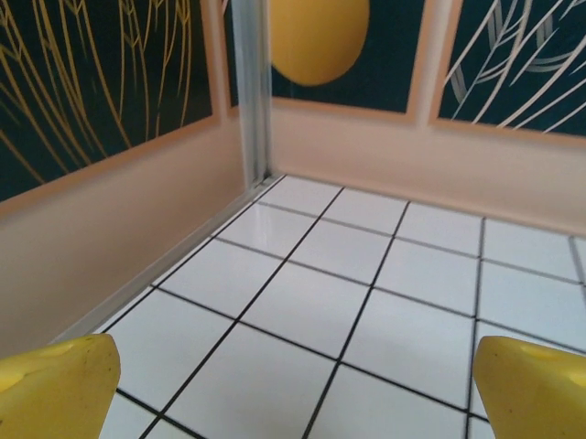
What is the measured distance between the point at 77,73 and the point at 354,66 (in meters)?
0.347

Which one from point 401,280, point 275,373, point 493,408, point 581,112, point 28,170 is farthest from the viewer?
point 581,112

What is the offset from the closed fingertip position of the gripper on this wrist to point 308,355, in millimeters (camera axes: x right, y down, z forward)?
(13, 78, 209)

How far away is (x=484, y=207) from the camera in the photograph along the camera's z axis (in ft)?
1.679

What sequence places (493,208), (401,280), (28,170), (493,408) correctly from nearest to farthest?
(493,408)
(28,170)
(401,280)
(493,208)

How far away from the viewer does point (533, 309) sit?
1.135 feet

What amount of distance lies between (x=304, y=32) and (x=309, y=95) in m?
0.088

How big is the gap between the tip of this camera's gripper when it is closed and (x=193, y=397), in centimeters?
21.6

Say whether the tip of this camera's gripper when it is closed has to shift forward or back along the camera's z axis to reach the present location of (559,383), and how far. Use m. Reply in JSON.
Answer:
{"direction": "back", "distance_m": 0.027}

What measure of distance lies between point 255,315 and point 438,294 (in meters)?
0.185

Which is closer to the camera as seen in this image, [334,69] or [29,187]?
[29,187]

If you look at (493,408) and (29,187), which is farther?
(29,187)

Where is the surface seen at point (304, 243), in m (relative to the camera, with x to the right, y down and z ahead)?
(0.016, 0.027, 0.438)

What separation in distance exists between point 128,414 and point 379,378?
0.189 meters

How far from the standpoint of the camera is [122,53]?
1.216 ft

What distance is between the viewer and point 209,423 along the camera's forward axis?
0.831 feet

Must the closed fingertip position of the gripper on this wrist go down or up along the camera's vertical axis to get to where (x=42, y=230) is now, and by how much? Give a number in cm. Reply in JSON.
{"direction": "up", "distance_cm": 2.6}

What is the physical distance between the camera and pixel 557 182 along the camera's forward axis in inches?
18.26

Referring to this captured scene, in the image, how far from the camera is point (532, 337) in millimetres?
318

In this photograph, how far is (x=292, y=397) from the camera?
0.888 ft

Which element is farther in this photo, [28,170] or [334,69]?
[334,69]

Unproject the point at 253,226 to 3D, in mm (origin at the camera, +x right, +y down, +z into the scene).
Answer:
(-49, 6, 470)

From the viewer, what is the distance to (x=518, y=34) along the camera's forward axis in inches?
16.23

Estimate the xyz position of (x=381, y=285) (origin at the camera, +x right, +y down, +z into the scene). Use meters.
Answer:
(0.093, 0.067, 0.375)

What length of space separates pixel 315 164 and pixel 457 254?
0.280 metres

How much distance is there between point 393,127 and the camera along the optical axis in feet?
1.723
